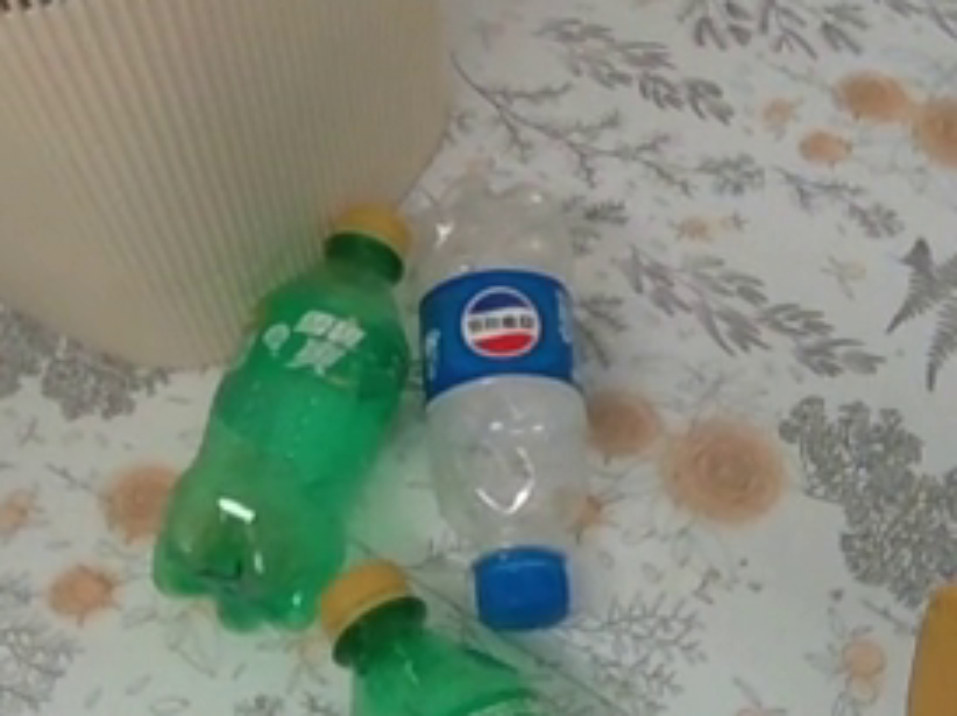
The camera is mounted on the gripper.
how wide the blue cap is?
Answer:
approximately 3.0 cm
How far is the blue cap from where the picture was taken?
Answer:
approximately 43.4 cm
